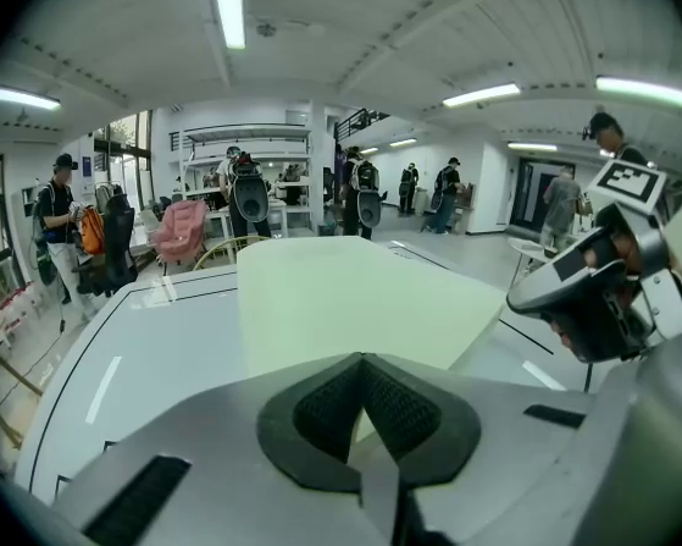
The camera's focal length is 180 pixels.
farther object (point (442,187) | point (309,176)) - Point (442,187)
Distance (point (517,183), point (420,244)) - 5.02 m
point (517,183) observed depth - 4.07 m
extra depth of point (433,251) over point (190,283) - 2.54 m
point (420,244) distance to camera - 3.13 m
